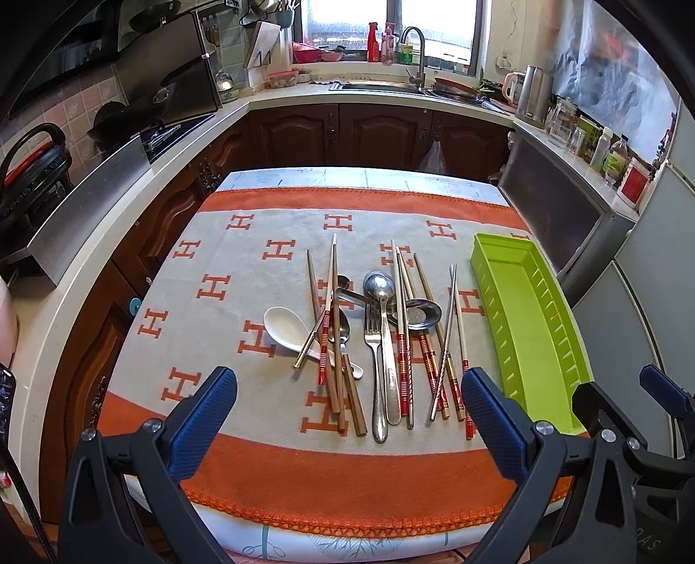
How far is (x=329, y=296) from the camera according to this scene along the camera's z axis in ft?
1.051

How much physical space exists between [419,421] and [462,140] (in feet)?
3.585

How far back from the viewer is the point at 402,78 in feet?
3.512

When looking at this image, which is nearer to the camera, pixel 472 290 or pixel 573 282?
pixel 472 290

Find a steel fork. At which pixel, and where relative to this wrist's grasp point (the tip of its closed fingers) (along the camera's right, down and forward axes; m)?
(374, 347), offset (0.032, 0.025, 0.163)

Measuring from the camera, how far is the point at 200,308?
32.6 centimetres

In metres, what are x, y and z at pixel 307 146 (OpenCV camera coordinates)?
(-0.154, -0.601, 0.962)

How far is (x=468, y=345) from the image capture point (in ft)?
0.966

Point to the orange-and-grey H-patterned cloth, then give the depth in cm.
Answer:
(243, 278), 35.8 cm

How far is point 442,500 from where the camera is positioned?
0.615 feet

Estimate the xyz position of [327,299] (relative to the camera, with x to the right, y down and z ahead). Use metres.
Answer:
(-0.021, 0.006, 0.318)

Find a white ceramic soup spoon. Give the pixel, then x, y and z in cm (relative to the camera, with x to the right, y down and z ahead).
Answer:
(285, 328), at (-6.8, 3.8, 29.2)

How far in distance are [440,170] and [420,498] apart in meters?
1.118

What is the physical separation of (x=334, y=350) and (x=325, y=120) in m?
0.944

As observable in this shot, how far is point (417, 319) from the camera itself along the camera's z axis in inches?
12.17

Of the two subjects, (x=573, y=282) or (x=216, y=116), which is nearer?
(x=573, y=282)

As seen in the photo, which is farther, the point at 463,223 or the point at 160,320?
the point at 463,223

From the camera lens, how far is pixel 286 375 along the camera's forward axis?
10.78 inches

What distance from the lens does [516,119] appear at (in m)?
0.804

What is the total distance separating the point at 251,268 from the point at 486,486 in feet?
1.330
